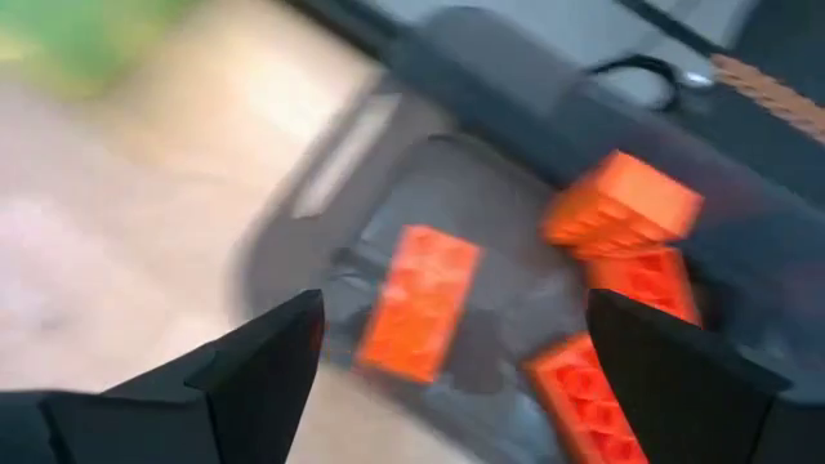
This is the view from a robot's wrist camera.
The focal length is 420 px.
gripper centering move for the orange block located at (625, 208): 6.7 cm to the right / 1.1 cm up
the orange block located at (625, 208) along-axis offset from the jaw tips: 5.1 cm
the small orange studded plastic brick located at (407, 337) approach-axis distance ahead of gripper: 2.1 cm
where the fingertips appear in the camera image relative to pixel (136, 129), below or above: below
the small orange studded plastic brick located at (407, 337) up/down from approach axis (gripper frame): 2.4 cm down
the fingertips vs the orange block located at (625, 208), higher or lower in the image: lower
